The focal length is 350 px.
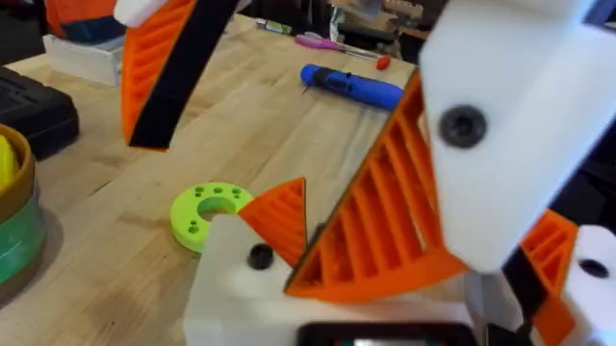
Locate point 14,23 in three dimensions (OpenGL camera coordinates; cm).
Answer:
(-223.6, 118.0, -269.8)

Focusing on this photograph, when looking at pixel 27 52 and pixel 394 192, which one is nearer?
pixel 394 192

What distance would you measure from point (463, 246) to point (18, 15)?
3913 millimetres

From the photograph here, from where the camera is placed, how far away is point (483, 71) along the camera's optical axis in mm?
92

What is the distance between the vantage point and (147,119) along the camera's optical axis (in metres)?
0.177

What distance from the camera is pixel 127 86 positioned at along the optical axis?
0.177 metres

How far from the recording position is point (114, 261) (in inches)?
12.20

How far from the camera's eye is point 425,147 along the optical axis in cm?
11.0

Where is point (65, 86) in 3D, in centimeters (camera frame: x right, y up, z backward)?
(-35.7, 13.4, -52.3)

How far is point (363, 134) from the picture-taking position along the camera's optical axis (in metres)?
0.573

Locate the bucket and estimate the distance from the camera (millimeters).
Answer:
(20, 235), 250 millimeters

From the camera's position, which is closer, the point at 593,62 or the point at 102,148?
the point at 593,62

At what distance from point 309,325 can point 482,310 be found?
300mm

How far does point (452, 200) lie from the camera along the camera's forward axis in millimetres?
96

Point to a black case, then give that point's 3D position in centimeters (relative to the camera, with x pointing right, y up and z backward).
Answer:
(35, 110), at (-28.4, 7.0, -36.8)

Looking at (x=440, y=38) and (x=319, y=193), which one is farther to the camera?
(x=319, y=193)

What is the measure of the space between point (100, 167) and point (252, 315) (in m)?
0.373

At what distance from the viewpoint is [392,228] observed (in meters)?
0.113

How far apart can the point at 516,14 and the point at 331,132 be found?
1.554ft
